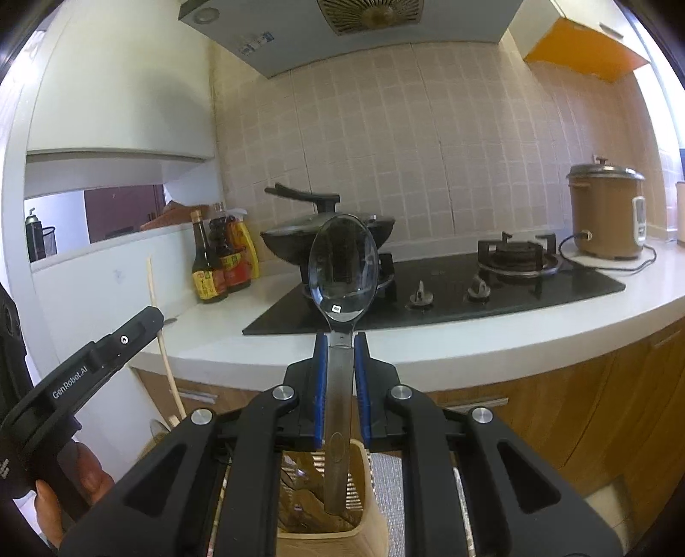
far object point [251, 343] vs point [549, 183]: Point [549, 183]
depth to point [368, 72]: 69.1 centimeters
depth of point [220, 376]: 37.0 centimeters
